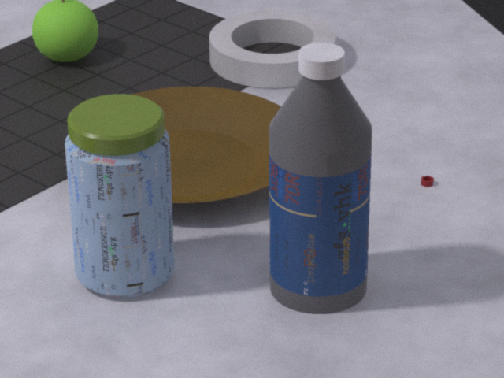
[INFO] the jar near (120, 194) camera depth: 1074mm
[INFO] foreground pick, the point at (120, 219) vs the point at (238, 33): The point at (120, 219)
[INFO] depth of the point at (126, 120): 1076mm
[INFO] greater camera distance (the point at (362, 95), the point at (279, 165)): The point at (362, 95)
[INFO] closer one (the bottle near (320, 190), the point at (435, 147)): The bottle near (320, 190)
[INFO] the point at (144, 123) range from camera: 1073mm
